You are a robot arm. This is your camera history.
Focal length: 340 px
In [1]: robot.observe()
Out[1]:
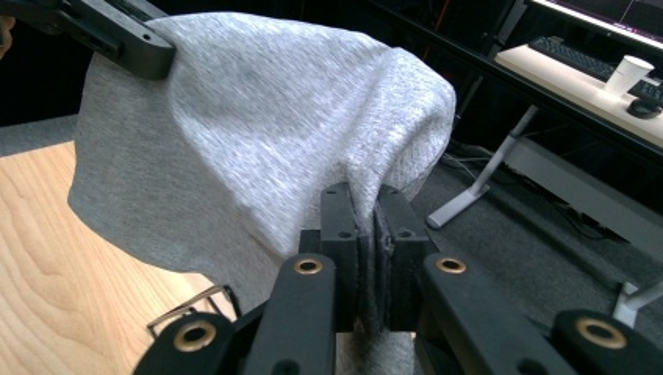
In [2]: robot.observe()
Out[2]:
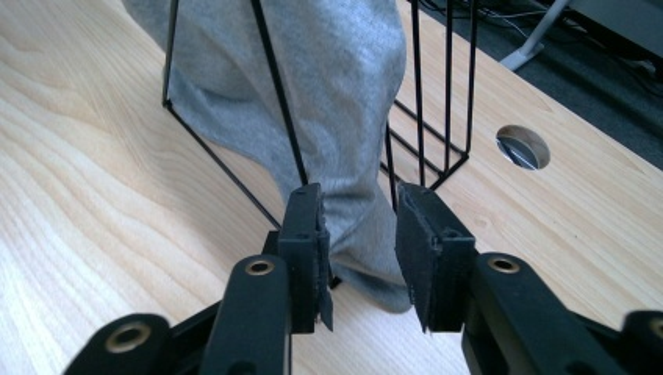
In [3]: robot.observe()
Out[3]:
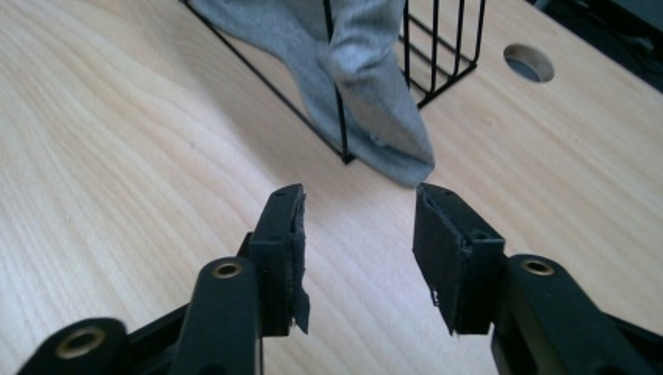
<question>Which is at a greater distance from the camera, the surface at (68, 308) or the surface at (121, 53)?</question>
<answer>The surface at (121, 53).</answer>
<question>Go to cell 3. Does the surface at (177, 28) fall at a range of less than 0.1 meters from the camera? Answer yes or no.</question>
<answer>No.</answer>
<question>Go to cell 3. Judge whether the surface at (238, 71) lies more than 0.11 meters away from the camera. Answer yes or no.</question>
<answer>Yes.</answer>
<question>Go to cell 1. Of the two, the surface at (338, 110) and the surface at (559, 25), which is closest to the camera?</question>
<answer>The surface at (338, 110).</answer>
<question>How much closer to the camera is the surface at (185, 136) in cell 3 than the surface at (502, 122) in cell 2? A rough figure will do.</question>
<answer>0.10 meters.</answer>
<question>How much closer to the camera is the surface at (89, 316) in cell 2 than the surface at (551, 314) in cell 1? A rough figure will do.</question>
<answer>1.11 meters.</answer>
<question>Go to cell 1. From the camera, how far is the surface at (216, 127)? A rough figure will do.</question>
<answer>0.16 meters.</answer>
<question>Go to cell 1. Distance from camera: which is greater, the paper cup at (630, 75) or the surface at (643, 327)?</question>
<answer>The surface at (643, 327).</answer>
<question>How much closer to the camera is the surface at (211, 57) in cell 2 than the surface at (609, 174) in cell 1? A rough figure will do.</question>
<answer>1.32 meters.</answer>
